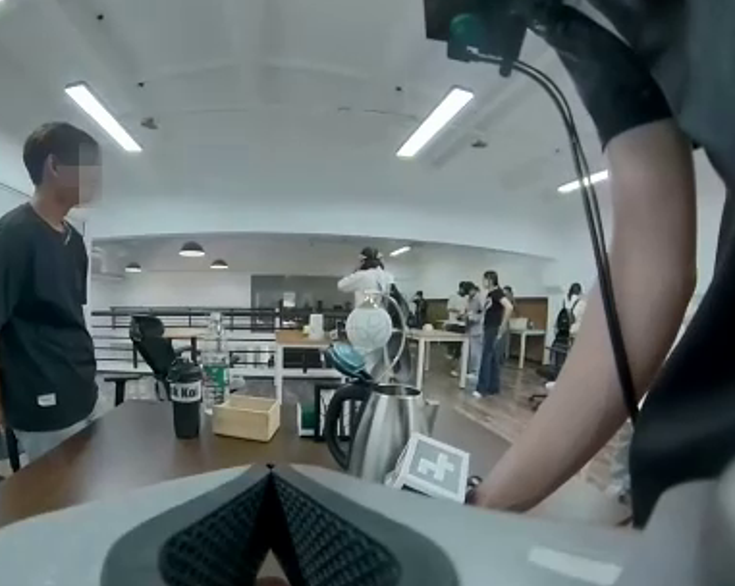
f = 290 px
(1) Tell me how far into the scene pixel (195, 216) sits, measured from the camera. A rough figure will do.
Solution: Pixel (195, 216) sits about 359 centimetres away.
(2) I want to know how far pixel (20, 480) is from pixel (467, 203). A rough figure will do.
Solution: Close to 569 centimetres.
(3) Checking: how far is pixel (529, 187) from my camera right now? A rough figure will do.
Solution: Roughly 541 centimetres.
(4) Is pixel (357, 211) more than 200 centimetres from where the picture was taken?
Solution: yes
